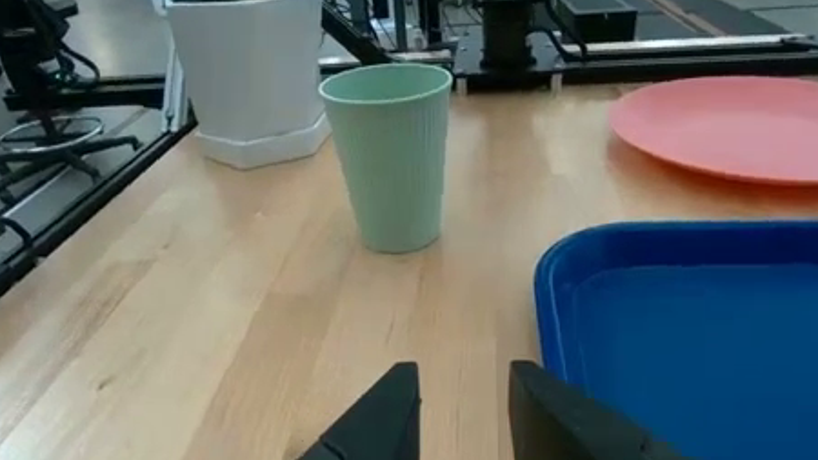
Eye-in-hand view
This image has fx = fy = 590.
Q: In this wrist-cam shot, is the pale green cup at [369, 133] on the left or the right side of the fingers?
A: Left
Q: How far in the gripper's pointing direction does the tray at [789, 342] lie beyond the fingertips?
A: Approximately 17.0 centimeters
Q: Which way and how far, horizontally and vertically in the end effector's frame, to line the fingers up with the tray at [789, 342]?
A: 17.6 centimeters right, 7.3 centimeters down
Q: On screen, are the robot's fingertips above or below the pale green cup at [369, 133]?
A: Below
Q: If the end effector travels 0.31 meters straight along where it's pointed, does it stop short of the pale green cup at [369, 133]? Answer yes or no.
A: No
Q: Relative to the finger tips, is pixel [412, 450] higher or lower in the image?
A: Lower
